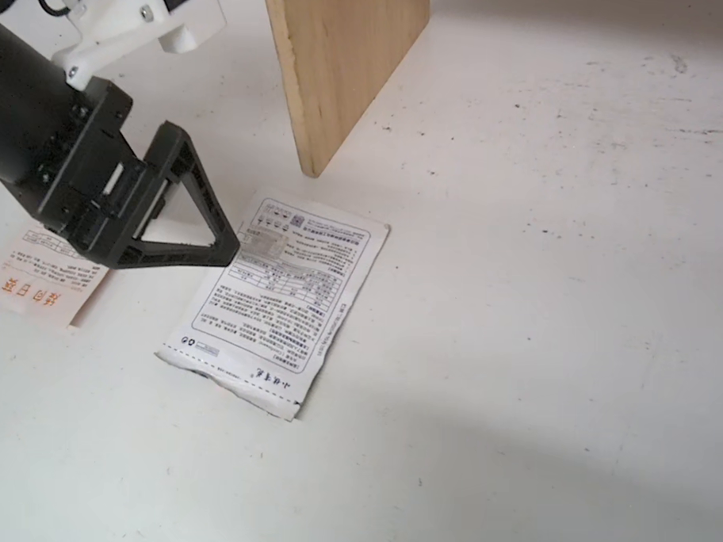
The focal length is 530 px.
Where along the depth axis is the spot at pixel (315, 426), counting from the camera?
It's about 302 mm away.
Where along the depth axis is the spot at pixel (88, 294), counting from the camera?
It's about 359 mm away.
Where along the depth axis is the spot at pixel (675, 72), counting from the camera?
It's about 442 mm away.
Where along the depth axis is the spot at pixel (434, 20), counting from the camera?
It's about 509 mm away.
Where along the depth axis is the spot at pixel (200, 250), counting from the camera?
It's about 279 mm away.
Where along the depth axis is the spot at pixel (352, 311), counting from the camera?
It's about 342 mm away.
